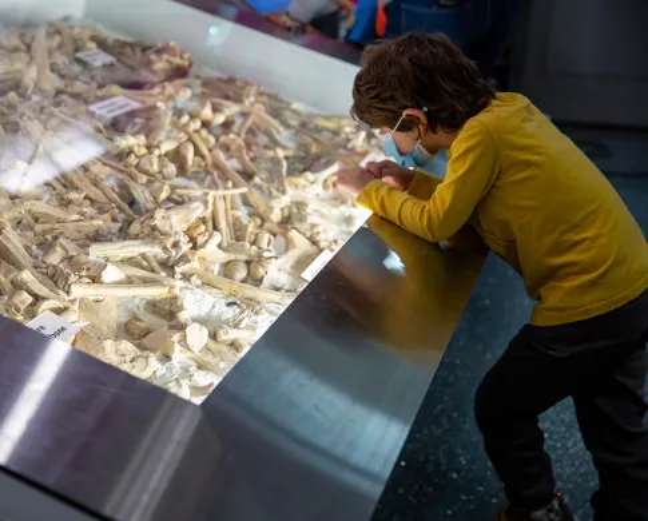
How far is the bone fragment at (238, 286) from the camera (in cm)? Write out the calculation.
Edges: (183, 271), (290, 302)
Real span: about 17.2 cm
Span in pixels = sqrt((290 - 183)^2 + (302 - 271)^2) = 111 px
Focal length: about 780 px
Depth = focal length * real span / span in pixels = 780 * 17.2 / 111 = 120.9 cm
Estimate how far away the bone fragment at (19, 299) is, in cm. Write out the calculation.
Edges: (27, 292), (13, 308)
Real span: about 2.8 cm
Span in pixels = sqrt((27 - 13)^2 + (308 - 292)^2) = 21 px
Depth = focal length * real span / span in pixels = 780 * 2.8 / 21 = 104.0 cm
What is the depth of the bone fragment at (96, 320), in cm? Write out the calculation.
Edges: (105, 297), (105, 338)
Real span: about 5.7 cm
Span in pixels = 338 - 297 = 41 px
Depth = focal length * real span / span in pixels = 780 * 5.7 / 41 = 108.4 cm
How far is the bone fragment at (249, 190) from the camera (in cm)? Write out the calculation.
Edges: (211, 151), (276, 222)
Real span: about 18.2 cm
Span in pixels = sqrt((276 - 211)^2 + (222 - 151)^2) = 96 px
Depth = focal length * real span / span in pixels = 780 * 18.2 / 96 = 147.9 cm
